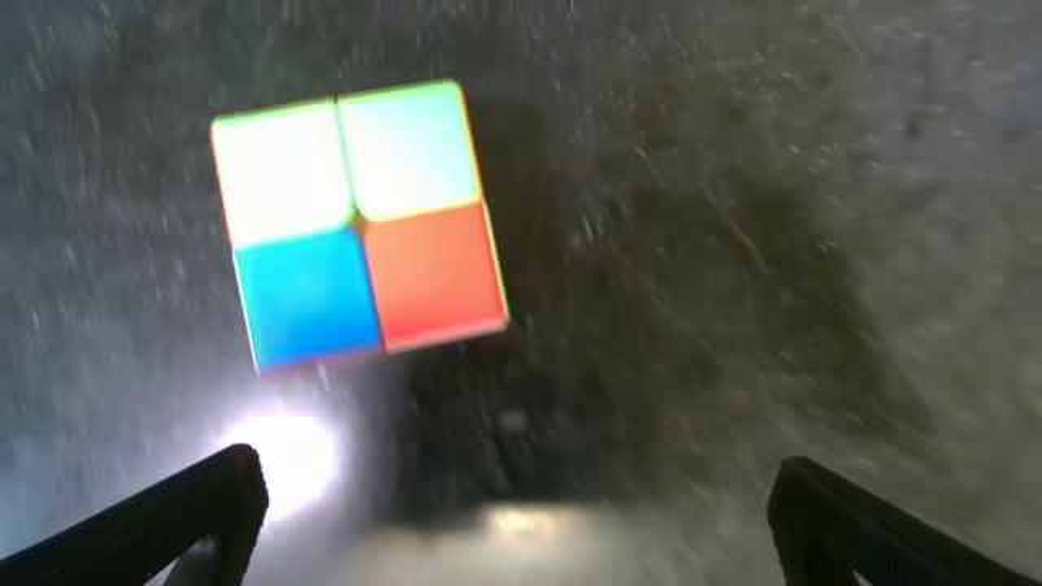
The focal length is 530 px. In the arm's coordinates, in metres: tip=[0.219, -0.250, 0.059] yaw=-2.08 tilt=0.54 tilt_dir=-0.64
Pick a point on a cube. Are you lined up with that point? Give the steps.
Cube: at (360, 220)
Going straight down, the gripper lands at: (506, 413)
Error right in the image ~ -0.032 m
Error up in the image ~ 0.044 m
Image right, in the arm's axes = (cos(yaw), sin(yaw)) = (cos(-2.08), sin(-2.08)) = (-0.487, -0.873)
Image up, in the arm's axes = (-sin(yaw), cos(yaw)) = (0.873, -0.487)
Move = error right * image right + error up * image up = -0.032 * (-0.487, -0.873) + 0.044 * (0.873, -0.487) = (0.054, 0.007) m
Target = tip + move = (0.219, -0.250) + (0.054, 0.007) = (0.273, -0.243) m
Length of the move = sqrt(0.054**2 + 0.007**2) = 0.054 m
Lined up (within 0.02 m)? 0.054 >= 0.02, so no
